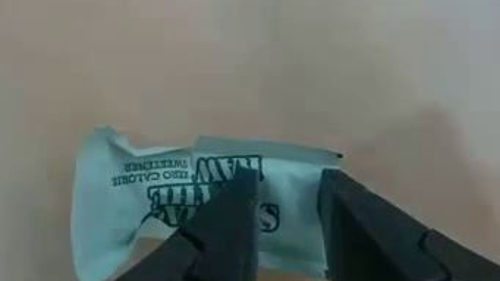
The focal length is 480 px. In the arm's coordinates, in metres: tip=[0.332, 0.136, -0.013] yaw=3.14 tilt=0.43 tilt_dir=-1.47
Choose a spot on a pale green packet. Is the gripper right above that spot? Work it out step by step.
Pale green packet: pixel (142, 188)
Where the gripper would land: (301, 195)
Offset right in the image ≈ -0.034 m
Offset up in the image ≈ 0.002 m
Image right, in the arm's axes = (cos(yaw), sin(yaw)) = (cos(3.14), sin(3.14)) = (-1.000, 0.002)
Image up, in the arm's axes = (-sin(yaw), cos(yaw)) = (-0.002, -1.000)
Move = offset right × image right + offset up × image up = -0.034 × (-1.000, 0.002) + 0.002 × (-0.002, -1.000) = (0.034, -0.002) m
Goal = tip + move = (0.332, 0.136) + (0.034, -0.002) = (0.366, 0.134) m
Distance to move = √(0.034² + (-0.002)²) = 0.034 m
Lined up (within 0.02 m)? 0.034 ≥ 0.02, so no
